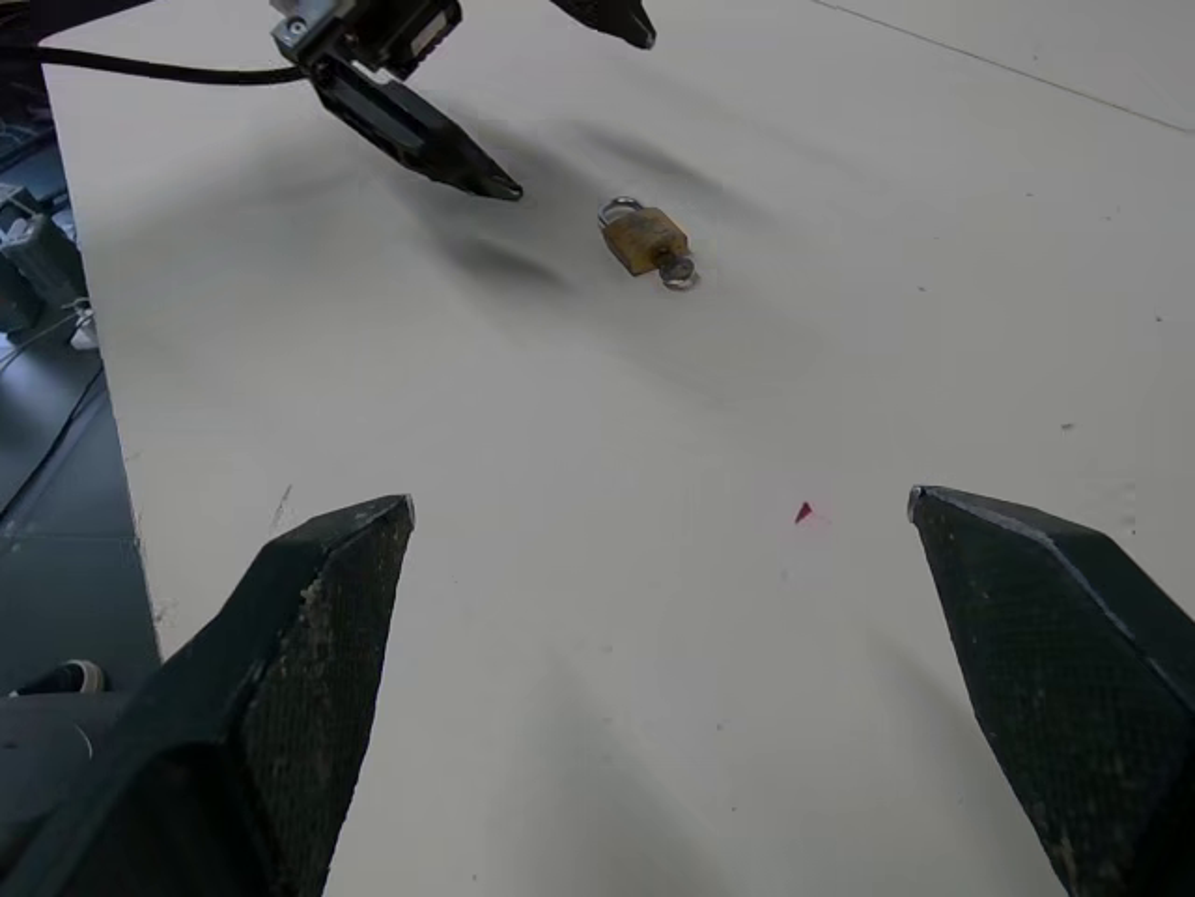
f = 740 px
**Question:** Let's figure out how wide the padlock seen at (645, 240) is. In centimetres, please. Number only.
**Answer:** 2.5

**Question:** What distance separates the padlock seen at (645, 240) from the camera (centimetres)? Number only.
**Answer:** 26.1

